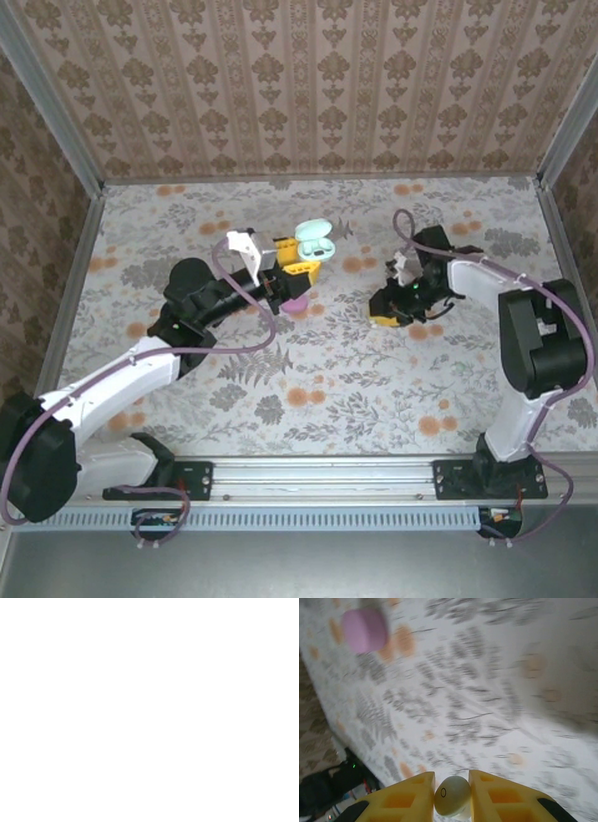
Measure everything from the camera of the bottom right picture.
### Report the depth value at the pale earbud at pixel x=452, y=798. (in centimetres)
7.9 centimetres.

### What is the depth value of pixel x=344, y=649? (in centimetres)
28.4 centimetres.

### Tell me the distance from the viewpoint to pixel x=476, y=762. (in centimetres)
16.0 centimetres.

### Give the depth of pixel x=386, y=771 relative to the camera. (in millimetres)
358 millimetres.

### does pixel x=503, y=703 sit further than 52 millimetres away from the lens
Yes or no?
Yes.

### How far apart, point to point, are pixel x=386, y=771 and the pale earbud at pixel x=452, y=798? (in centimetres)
31.6 centimetres.

